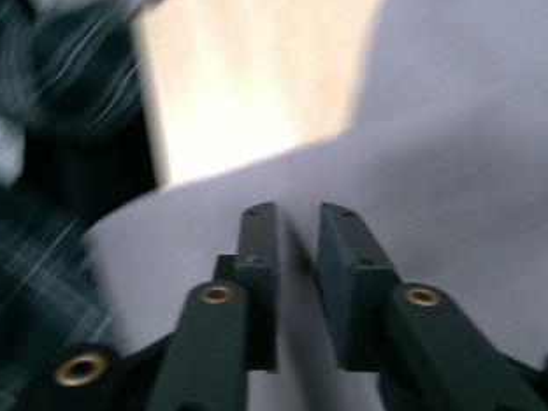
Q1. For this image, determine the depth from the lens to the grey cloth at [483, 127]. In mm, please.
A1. I'd say 133 mm.

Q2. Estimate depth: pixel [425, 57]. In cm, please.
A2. About 14.5 cm.

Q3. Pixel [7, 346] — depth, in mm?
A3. The depth is 186 mm.

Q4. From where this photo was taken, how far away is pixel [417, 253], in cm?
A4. The depth is 12.3 cm.

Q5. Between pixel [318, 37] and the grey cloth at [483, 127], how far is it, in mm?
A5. It's about 72 mm.

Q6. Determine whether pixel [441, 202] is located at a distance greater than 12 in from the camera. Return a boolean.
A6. False

